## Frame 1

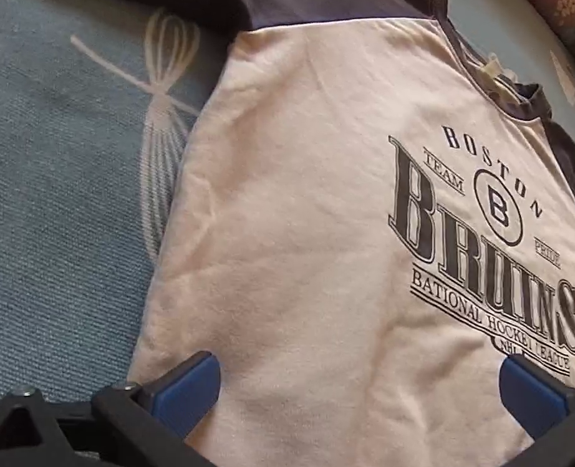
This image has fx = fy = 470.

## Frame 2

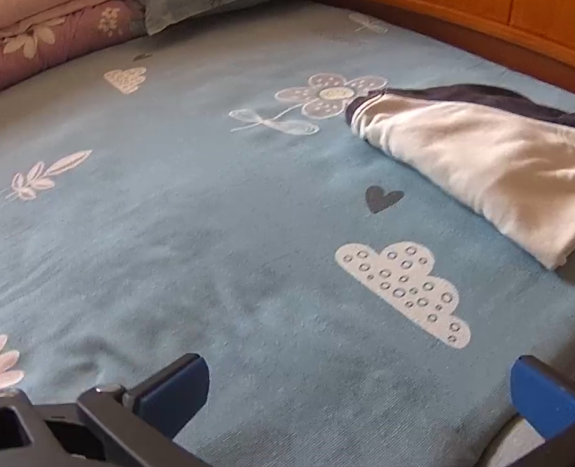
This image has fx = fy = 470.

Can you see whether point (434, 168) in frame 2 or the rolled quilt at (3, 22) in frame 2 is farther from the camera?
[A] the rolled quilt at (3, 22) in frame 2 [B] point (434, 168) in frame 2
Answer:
[A]
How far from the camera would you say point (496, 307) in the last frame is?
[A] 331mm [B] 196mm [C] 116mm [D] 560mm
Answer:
[A]
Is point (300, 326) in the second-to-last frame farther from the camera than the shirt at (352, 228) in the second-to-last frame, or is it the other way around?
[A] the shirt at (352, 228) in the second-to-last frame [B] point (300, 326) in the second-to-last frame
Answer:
[A]
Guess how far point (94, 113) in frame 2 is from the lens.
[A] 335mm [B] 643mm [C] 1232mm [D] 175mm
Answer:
[B]
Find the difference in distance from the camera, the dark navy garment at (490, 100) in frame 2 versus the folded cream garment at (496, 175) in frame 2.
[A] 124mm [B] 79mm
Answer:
[A]
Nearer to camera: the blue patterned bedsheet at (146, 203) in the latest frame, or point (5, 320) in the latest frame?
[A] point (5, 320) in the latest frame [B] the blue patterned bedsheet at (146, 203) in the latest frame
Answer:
[A]
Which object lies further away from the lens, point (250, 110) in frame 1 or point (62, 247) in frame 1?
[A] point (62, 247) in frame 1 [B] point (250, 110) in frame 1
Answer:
[B]
